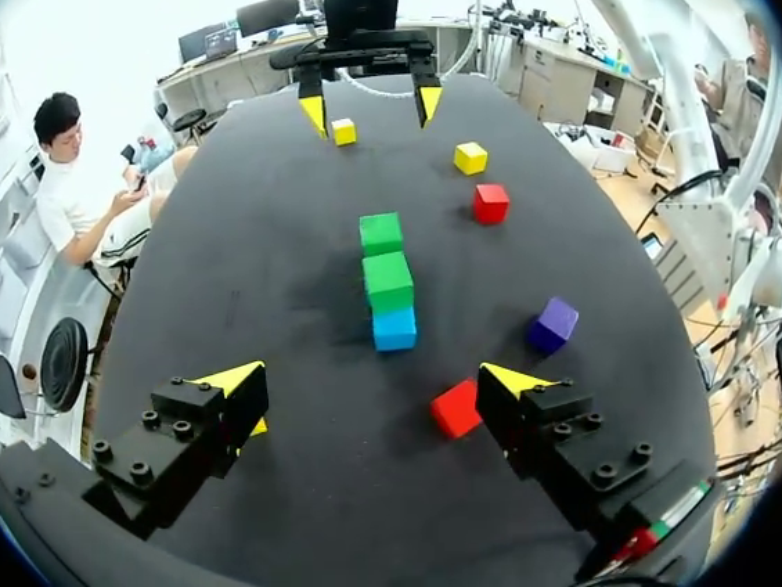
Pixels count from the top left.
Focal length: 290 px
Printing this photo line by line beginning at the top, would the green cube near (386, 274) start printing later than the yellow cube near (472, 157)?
yes
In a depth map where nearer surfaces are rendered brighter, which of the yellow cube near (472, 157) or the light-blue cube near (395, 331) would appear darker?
the yellow cube
